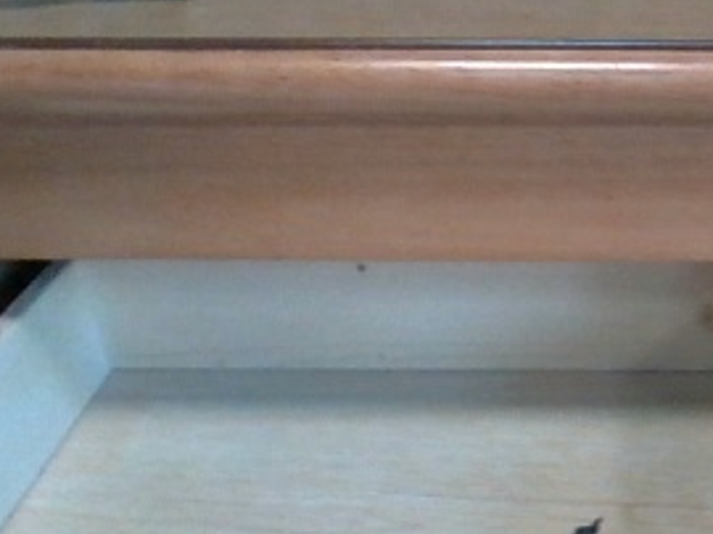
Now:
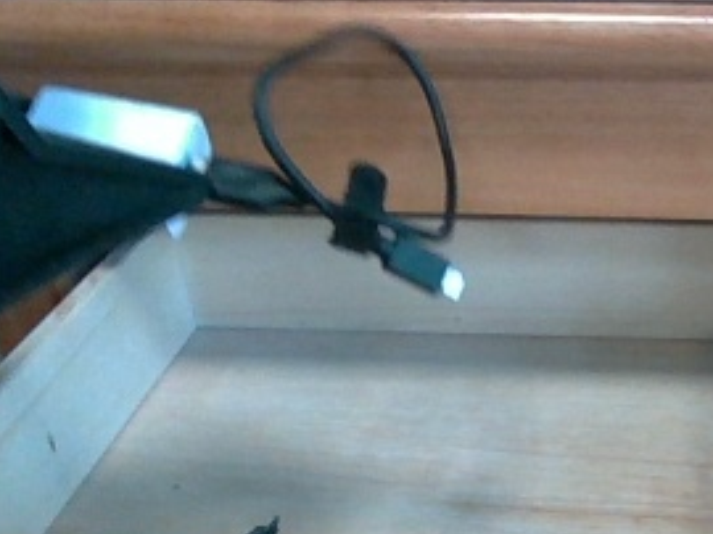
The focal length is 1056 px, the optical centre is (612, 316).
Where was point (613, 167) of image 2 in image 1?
[530, 212]
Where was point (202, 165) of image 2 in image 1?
moved
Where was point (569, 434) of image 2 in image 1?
[495, 475]
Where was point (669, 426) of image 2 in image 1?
[596, 464]
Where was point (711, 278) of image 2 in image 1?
[637, 310]
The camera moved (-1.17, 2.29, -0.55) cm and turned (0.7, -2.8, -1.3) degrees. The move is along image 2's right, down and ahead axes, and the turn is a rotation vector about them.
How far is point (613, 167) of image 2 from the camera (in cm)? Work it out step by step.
In image 1: (530, 212)
Lens distortion: small
Without the rotation = (530, 212) rotated by (-0.7, 2.8, 1.3) degrees = (584, 224)
Shift in y = 224 - 167 = 57 px
Pixels from centre = 224 - 316 = -92 px
Depth = (focal length * move down - pixels from centre * move ahead) / shift = (1056 * 2.29 - (-92) * (-0.55)) / 57 = (2418.24 - 50.6) / 57 = 2367.64 / 57 = 41.5 cm
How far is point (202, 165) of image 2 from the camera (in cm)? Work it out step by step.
In image 1: it moved, so can't triangulate
Depth by eye: about 30.2 cm
